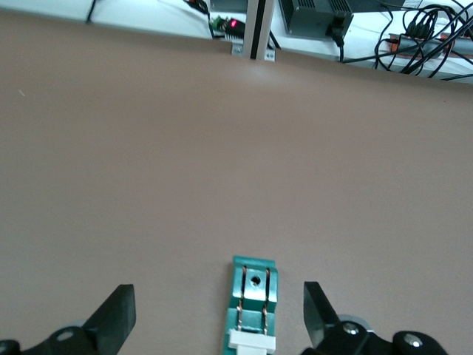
[request] how far left or right do the fingers have to go to be in line with the load switch at (x=251, y=307)
Use cm.
[reply] right: 2.1
[request] Does the hand have to go higher or lower in its camera image to point at the load switch at (x=251, y=307)?
[reply] down
[request] Tell me the along-axis distance from the gripper's tips to the load switch at (x=251, y=307). Use cm.
[reply] 8.0
